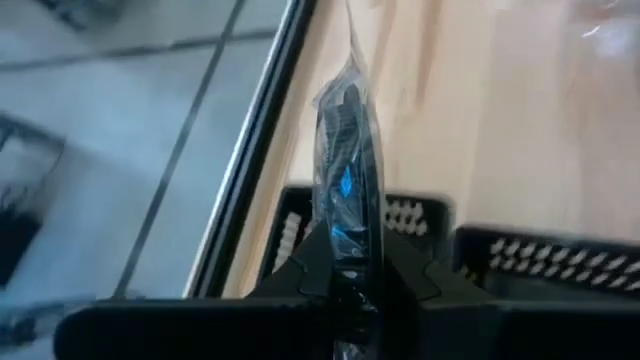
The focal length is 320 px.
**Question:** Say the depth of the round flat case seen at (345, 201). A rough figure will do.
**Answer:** 8 cm

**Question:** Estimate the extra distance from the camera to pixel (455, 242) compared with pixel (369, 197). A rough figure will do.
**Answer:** 9 cm

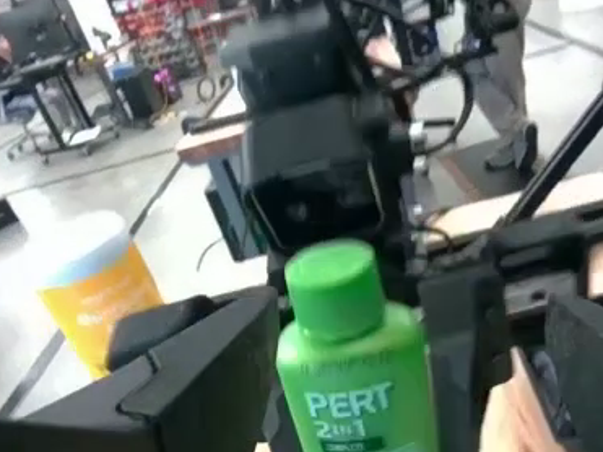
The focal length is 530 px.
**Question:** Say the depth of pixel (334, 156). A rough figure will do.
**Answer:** 18 cm

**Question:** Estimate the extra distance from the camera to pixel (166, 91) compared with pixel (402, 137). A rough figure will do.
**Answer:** 564 cm

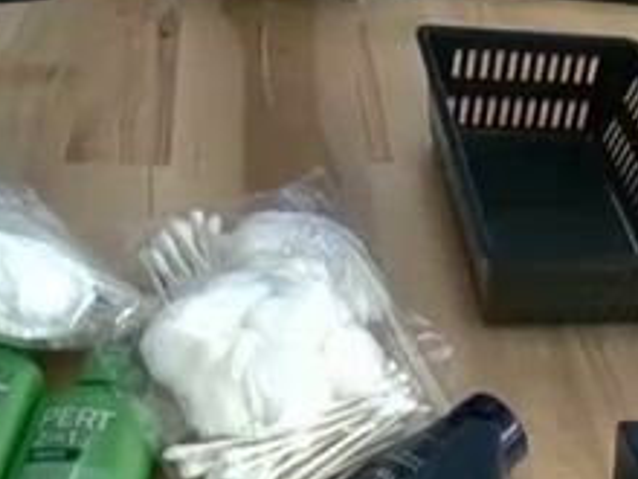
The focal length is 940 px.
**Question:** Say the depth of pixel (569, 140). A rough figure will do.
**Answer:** 47 cm

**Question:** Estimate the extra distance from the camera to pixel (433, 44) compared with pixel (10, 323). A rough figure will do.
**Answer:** 13 cm

